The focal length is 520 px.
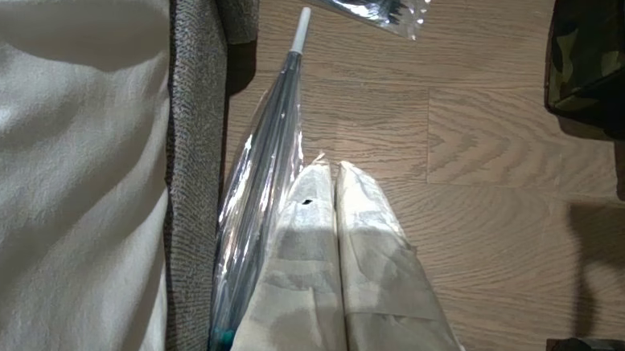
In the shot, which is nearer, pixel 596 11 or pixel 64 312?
pixel 64 312

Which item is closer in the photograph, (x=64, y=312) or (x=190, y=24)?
(x=64, y=312)

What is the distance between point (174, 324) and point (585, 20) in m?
0.58

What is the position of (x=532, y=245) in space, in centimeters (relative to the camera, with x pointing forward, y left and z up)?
(67.7, -27.8, -9.0)

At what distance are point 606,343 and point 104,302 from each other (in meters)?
0.55

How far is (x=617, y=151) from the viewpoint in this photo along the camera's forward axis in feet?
2.31

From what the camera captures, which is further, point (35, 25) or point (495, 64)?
point (495, 64)

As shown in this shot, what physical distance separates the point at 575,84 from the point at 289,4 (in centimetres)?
37.4

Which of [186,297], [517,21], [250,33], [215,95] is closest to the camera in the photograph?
[186,297]

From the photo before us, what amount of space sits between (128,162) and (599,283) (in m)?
0.63

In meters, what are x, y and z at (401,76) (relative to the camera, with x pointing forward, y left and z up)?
(0.712, -0.116, 0.131)

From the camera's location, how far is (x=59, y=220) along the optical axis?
19.5 cm

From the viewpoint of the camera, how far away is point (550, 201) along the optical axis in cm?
68.8

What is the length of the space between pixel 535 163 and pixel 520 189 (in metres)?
0.04

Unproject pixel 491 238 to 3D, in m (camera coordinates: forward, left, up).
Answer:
(0.676, -0.227, -0.082)

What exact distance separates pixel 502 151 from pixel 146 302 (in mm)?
545

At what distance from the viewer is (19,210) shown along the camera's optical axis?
16.8 centimetres

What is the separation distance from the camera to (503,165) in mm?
695

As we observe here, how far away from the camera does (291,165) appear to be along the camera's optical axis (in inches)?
26.29

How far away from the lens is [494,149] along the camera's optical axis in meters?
0.70

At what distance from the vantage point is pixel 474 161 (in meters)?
0.69

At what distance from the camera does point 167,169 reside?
339 mm

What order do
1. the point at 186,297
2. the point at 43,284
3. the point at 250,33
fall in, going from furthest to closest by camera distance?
the point at 250,33 → the point at 186,297 → the point at 43,284
